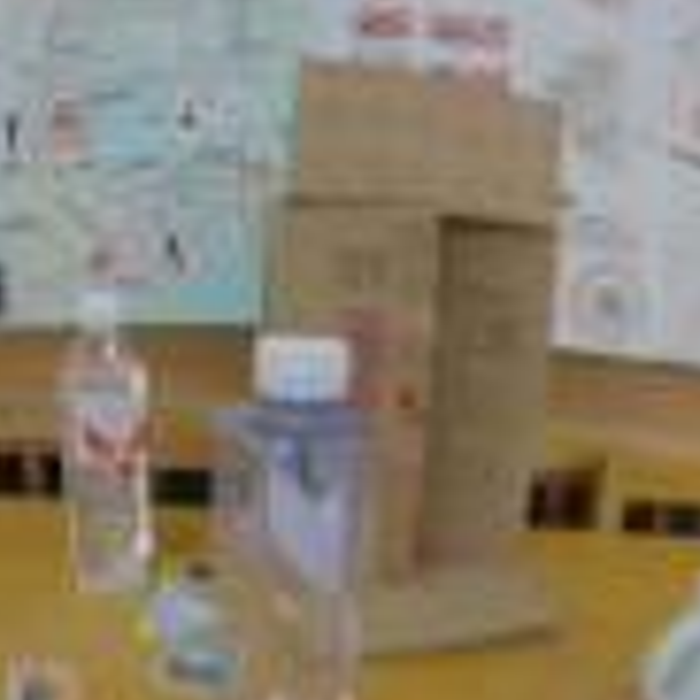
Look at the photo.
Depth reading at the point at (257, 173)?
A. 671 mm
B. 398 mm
A
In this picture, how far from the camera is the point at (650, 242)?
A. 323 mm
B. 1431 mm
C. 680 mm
C
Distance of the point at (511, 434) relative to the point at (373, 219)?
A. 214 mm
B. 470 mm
A
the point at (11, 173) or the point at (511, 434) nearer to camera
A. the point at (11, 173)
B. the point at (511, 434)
B
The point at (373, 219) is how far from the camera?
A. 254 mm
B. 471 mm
B
